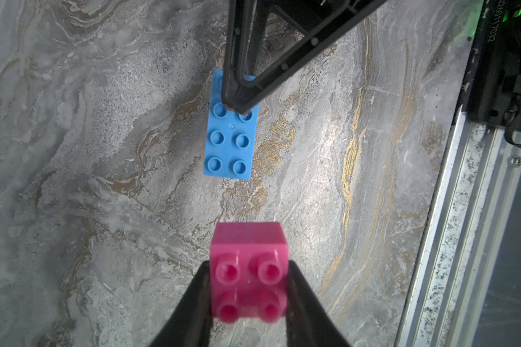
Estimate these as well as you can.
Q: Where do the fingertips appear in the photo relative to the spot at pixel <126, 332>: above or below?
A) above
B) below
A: A)
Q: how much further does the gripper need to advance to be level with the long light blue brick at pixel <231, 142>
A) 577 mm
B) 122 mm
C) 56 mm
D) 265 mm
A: C)
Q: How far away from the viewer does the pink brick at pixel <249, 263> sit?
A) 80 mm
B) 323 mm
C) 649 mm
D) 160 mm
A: A)
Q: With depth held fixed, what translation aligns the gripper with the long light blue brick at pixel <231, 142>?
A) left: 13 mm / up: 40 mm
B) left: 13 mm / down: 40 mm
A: A)
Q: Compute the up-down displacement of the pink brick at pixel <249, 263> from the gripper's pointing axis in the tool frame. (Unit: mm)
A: Up: 18 mm.
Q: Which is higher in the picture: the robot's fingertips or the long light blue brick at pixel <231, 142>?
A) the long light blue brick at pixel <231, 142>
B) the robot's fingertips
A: A)
